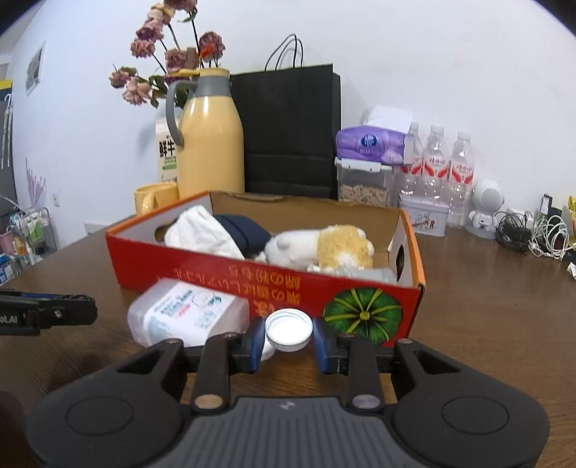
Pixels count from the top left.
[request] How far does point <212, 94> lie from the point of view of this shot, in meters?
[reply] Approximately 0.419 meters.
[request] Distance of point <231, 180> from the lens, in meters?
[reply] 0.493 meters, roughly.
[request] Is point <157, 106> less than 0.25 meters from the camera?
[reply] no
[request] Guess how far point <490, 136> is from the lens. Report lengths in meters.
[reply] Estimated at 0.450 meters.
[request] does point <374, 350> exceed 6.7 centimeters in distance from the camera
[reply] yes
